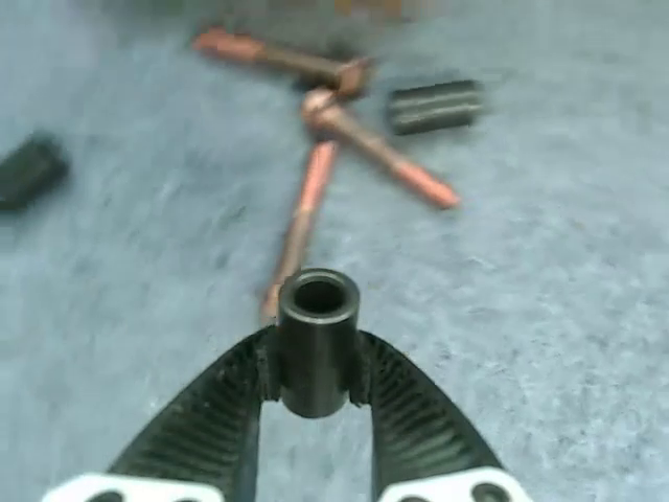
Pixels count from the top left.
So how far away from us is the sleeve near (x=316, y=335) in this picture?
102 millimeters

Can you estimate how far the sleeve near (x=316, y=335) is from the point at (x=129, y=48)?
172 millimeters

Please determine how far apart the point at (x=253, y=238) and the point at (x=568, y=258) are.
135 millimeters

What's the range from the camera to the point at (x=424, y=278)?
203 millimeters

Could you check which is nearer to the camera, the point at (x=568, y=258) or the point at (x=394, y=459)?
The point at (x=394, y=459)

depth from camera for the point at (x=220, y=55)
202 millimeters

